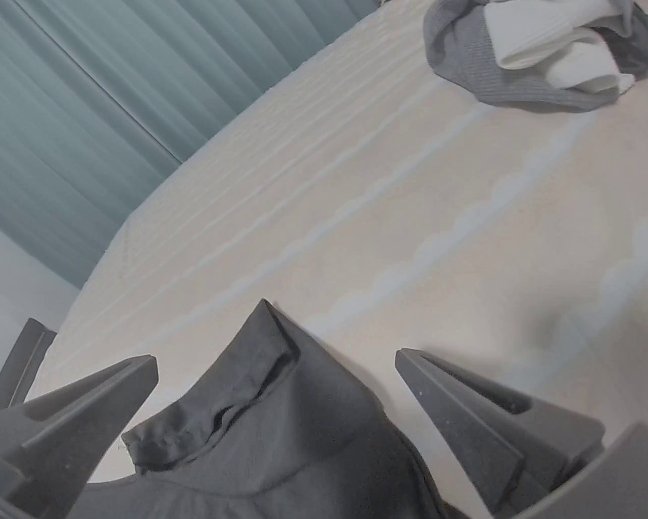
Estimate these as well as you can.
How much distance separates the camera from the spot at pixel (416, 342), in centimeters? 12.6 centimeters
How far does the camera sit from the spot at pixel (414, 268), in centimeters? 15.0 centimeters
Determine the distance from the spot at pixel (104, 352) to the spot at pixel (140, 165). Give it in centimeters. 129.1 centimeters
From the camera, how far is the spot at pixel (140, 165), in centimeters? 117.7 centimeters
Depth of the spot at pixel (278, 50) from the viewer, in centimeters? 99.5 centimeters
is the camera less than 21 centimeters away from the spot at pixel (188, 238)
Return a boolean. false
